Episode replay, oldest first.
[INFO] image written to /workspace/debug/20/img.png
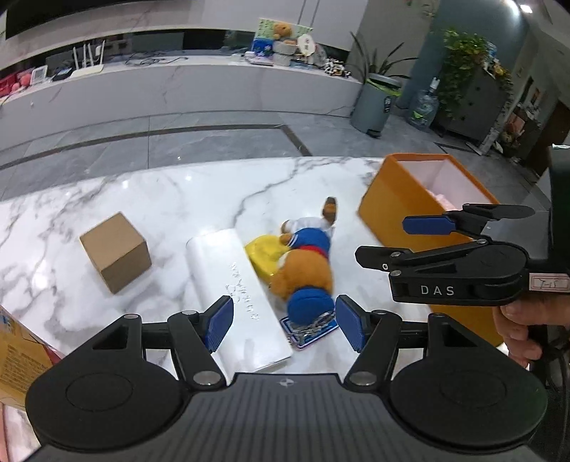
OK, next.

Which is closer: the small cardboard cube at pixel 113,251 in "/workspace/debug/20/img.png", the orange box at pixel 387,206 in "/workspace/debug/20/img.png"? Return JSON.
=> {"value": "small cardboard cube"}
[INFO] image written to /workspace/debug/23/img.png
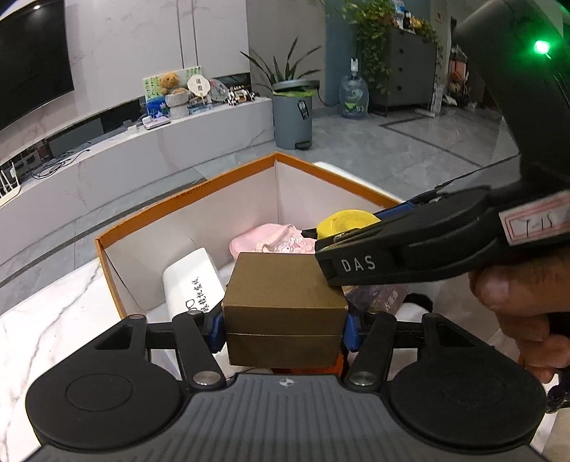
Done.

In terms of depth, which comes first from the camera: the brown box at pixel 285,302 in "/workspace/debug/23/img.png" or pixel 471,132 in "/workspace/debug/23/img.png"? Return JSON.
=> {"value": "brown box at pixel 285,302 in \"/workspace/debug/23/img.png\""}
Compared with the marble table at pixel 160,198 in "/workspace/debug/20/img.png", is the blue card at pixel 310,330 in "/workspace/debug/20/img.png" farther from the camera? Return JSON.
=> {"value": false}
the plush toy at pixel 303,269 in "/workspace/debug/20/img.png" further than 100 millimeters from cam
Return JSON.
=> {"value": true}
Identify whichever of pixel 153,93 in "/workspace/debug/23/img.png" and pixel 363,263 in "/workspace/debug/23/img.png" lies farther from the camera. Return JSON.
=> {"value": "pixel 153,93 in \"/workspace/debug/23/img.png\""}
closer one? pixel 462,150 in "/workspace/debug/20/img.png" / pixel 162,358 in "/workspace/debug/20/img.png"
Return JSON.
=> {"value": "pixel 162,358 in \"/workspace/debug/20/img.png\""}
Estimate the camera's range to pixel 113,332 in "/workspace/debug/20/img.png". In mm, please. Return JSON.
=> {"value_mm": 74}
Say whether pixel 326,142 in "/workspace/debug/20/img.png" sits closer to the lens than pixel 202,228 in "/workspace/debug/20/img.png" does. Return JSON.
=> {"value": false}
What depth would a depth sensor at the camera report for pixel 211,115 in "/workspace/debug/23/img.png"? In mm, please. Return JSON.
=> {"value_mm": 1387}
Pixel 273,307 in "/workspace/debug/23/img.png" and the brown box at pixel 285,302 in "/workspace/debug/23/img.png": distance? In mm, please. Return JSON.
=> {"value_mm": 6}
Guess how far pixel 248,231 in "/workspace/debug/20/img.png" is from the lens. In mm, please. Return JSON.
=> {"value_mm": 326}
